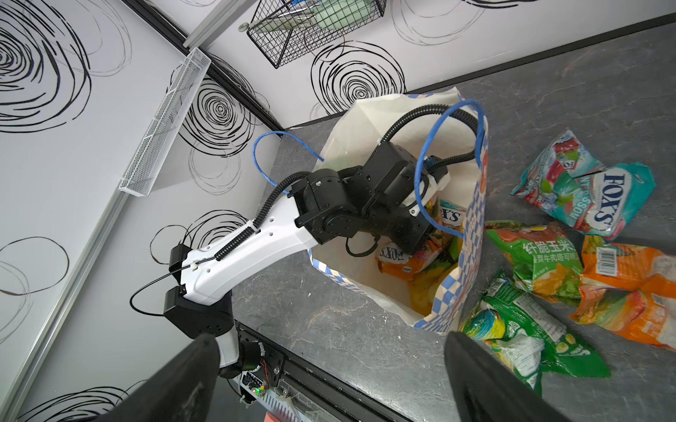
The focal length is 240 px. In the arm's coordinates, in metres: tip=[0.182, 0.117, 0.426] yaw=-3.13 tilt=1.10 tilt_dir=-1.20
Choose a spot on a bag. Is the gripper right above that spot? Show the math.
Bag: at (367, 120)
Spot straight below the gripper: (468, 348)
Error right in the picture ≈ -0.038 m
Error up in the picture ≈ 0.308 m
Picture right, in the arm's axes = (cos(yaw), sin(yaw)) = (cos(-3.13), sin(-3.13)) = (-1.000, -0.012)
Picture up, in the arm's axes = (-sin(yaw), cos(yaw)) = (0.012, -1.000)
Move = error right · picture right + error up · picture up = -0.038 · (-1.000, -0.012) + 0.308 · (0.012, -1.000) = (0.042, -0.308) m
New position = tip + move = (0.182, 0.117) + (0.042, -0.308) = (0.224, -0.191) m
Distance to move = √(0.042² + (-0.308)²) = 0.311 m
Lined up (within 0.02 m)? 0.311 ≥ 0.02, so no
